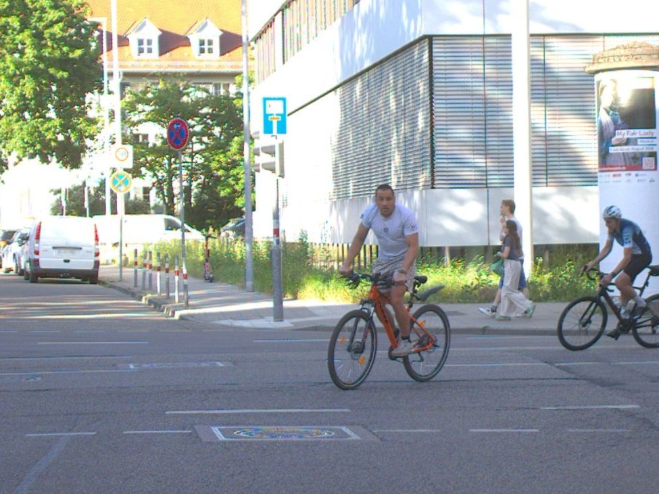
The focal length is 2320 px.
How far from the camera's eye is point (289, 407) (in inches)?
750

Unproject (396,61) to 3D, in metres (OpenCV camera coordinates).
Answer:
(1.59, -4.38, 55.06)

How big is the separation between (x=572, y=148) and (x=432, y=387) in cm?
2669

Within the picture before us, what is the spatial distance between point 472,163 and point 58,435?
101 feet

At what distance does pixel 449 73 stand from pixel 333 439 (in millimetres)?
31649

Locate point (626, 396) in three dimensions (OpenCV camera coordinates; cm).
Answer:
(253, 126, 1969)

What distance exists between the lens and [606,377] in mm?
22364

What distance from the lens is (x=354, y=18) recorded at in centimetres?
6438

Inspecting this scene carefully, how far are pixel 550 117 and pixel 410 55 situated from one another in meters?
10.3

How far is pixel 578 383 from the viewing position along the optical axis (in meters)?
21.4

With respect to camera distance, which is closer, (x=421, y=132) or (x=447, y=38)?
(x=447, y=38)

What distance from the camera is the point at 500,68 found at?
47135 mm

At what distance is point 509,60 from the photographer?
4716 cm

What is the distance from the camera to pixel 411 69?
53.1 m

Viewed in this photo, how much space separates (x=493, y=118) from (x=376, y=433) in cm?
3067

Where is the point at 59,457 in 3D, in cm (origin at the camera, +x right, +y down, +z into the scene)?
(-178, 138, 1527)

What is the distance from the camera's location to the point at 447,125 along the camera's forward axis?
47468 millimetres

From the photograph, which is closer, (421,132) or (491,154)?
(491,154)

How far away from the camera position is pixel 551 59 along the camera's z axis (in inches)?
1704

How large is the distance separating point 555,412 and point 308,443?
3.10m
